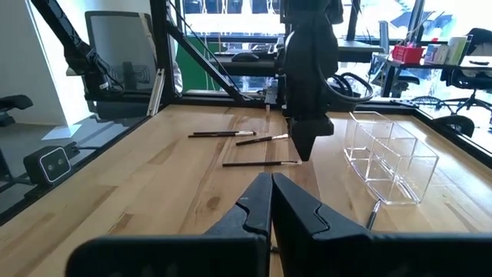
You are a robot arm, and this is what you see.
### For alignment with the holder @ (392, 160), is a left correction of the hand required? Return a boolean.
False

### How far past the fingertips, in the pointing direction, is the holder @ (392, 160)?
32.6 cm

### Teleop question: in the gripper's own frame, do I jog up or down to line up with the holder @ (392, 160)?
Down

